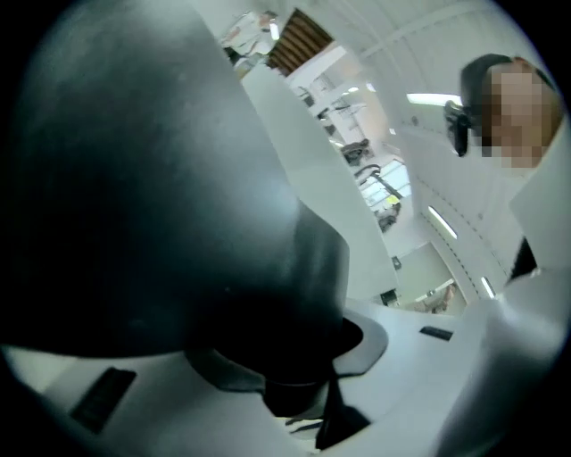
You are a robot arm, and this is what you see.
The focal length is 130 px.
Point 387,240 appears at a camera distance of 17.9 feet.
